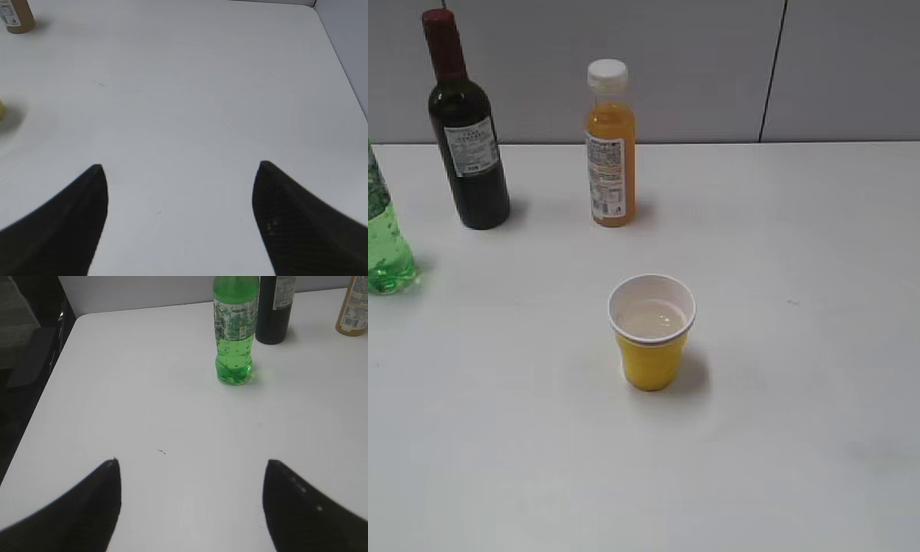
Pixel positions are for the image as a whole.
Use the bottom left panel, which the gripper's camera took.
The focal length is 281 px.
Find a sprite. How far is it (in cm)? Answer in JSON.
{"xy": [235, 330], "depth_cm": 39.1}
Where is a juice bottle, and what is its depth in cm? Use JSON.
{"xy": [353, 308], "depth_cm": 49.9}
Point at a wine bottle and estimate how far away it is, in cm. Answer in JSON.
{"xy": [278, 310], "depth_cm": 49.1}
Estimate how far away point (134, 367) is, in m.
0.541
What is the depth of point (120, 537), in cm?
33.4
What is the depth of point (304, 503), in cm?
8.5
